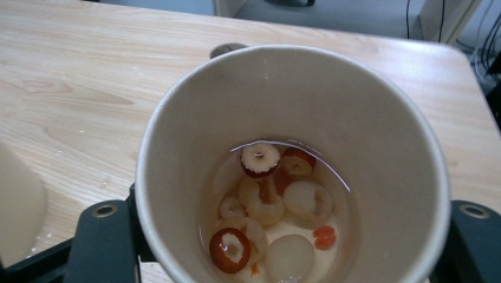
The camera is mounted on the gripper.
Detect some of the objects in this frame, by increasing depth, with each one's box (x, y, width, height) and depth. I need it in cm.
- beige cup: [0, 143, 46, 123], 15.6 cm
- black cable: [456, 39, 19, 13], 133.6 cm

